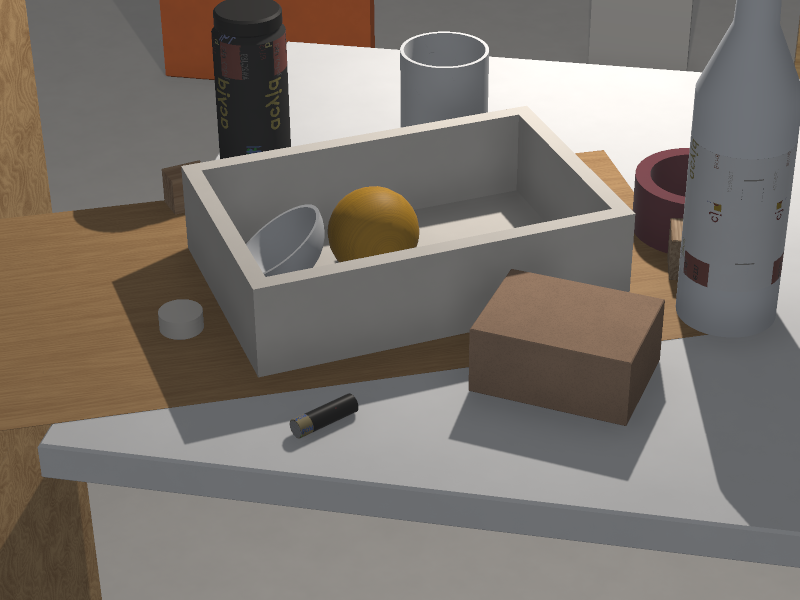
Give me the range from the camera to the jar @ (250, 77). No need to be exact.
Around 1.5 metres.

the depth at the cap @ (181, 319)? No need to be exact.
Around 1.3 metres.

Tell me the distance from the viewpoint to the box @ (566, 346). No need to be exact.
Around 1.2 metres.

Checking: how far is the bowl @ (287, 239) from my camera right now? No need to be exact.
Around 1.4 metres.

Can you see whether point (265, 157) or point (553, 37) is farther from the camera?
Point (553, 37).

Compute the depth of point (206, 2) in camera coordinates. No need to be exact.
Around 3.6 metres.

